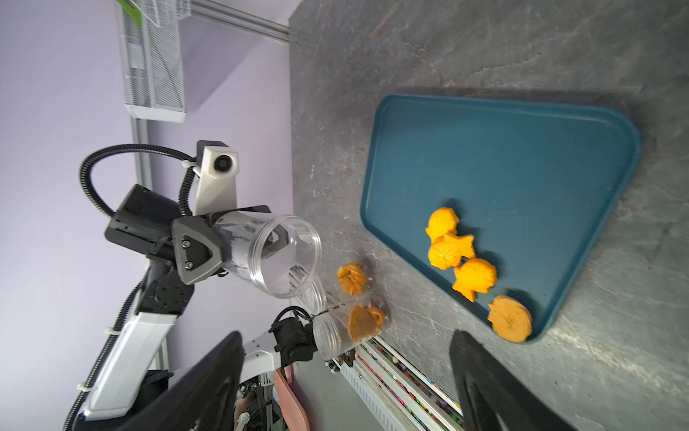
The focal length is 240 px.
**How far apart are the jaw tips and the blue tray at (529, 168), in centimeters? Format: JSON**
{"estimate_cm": 24.7}

